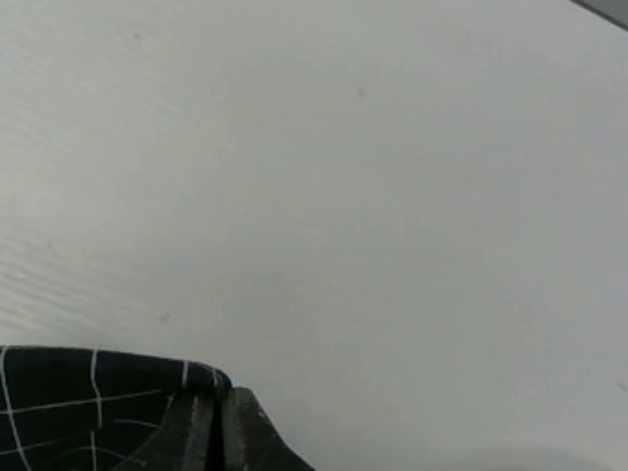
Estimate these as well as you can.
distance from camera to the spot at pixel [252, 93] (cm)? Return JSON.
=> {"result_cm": 31.2}
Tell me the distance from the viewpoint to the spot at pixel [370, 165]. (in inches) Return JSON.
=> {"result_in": 12.8}
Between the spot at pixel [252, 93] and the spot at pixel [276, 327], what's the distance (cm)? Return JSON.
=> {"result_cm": 9.9}
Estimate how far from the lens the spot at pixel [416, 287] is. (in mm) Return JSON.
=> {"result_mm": 323}
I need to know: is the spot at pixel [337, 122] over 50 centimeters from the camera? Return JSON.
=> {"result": false}
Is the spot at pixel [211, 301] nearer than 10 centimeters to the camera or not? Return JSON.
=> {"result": false}
